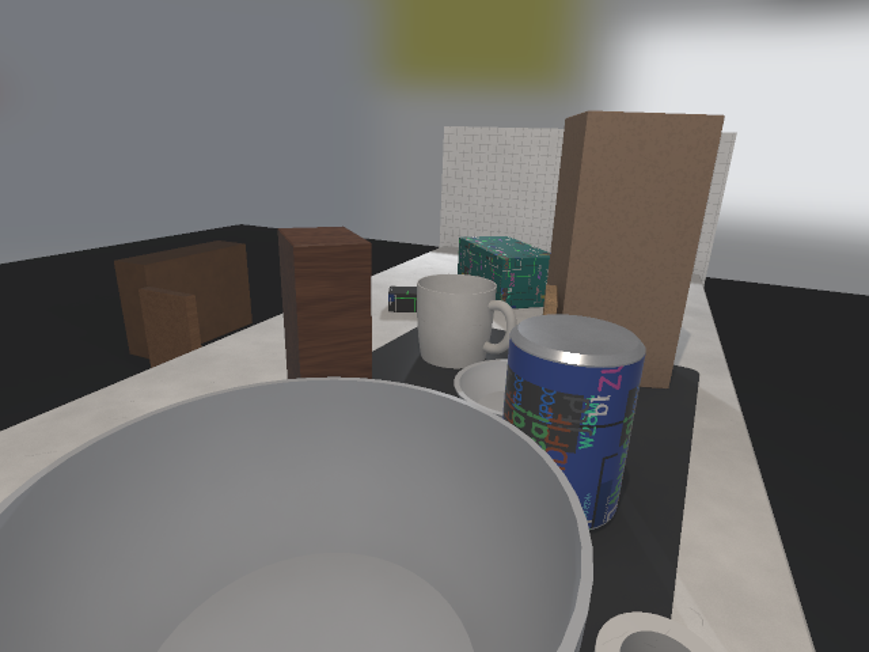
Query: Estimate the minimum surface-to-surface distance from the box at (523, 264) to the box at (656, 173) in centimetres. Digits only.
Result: 12
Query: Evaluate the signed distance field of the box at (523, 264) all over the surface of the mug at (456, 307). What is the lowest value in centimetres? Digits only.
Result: 14
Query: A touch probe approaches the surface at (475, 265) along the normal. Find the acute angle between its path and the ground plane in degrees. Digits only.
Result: 0
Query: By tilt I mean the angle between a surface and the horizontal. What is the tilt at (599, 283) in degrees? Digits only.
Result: 90
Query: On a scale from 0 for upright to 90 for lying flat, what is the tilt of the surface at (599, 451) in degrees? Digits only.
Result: 0
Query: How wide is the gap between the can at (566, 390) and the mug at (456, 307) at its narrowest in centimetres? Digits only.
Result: 15
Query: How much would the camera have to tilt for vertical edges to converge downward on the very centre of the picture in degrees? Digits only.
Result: 71
